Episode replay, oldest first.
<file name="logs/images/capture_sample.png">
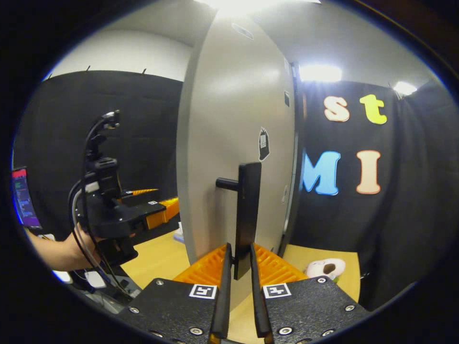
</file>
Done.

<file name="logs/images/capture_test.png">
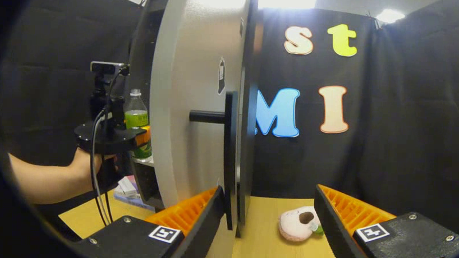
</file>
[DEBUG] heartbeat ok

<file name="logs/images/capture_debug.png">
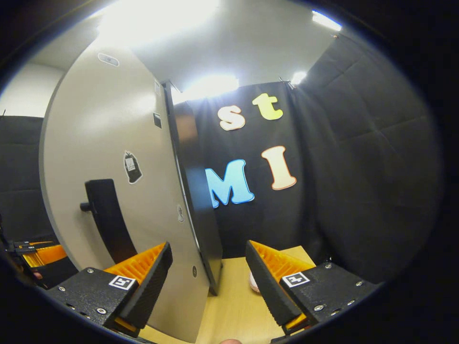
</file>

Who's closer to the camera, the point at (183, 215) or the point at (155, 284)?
The point at (155, 284).
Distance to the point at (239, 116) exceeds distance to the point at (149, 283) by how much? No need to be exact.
94 cm.
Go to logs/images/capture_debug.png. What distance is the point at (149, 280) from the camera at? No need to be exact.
6 cm.
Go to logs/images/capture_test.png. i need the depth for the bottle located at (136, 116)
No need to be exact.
36 cm.
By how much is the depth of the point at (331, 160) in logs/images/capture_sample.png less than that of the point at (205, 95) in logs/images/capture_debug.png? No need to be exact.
32 cm.
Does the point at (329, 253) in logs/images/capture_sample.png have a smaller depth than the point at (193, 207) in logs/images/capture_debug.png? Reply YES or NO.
NO.
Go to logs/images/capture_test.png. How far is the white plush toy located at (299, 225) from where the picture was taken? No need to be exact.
52 cm.
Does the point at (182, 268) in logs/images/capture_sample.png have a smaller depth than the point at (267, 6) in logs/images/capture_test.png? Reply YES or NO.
YES.
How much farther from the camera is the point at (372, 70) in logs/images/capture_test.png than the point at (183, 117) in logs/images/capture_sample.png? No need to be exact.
68 cm.
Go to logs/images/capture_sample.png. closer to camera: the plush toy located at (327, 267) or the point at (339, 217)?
The plush toy located at (327, 267).
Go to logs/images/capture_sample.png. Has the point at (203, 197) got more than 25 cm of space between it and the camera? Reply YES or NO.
NO.
